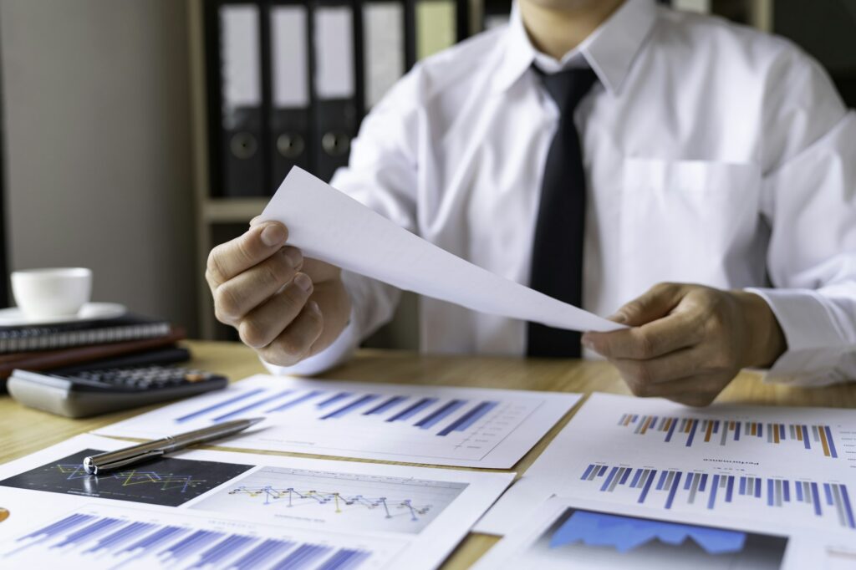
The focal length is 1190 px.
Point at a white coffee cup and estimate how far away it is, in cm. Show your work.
Position in the image: (51, 291)
Edge pixels: (12, 293), (92, 287)
Size in pixels = √((92 - 12)² + (293 - 287)²) = 80 px
True size ≈ 6.2 cm
Distance = focal length · true size / size in pixels = 1190 · 6.2 / 80 = 92.2 cm
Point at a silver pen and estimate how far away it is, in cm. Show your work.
Position in the image: (164, 445)
Edge pixels: (83, 467), (262, 418)
Size in pixels = √((262 - 83)² + (467 - 418)²) = 186 px
True size ≈ 10.6 cm
Distance = focal length · true size / size in pixels = 1190 · 10.6 / 186 = 67.8 cm
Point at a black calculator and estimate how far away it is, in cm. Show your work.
Position in the image: (108, 387)
Edge pixels: (8, 392), (227, 382)
Size in pixels = √((227 - 8)² + (392 - 382)²) = 219 px
True size ≈ 14.8 cm
Distance = focal length · true size / size in pixels = 1190 · 14.8 / 219 = 80.4 cm
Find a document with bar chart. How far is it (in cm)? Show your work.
Position in the image: (368, 419)
Edge pixels: (101, 430), (553, 423)
Size in pixels = √((553 - 101)² + (430 - 423)²) = 452 px
True size ≈ 28.7 cm
Distance = focal length · true size / size in pixels = 1190 · 28.7 / 452 = 75.6 cm
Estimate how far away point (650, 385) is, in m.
0.758
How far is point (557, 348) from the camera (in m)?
0.997
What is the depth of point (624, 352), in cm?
74.7
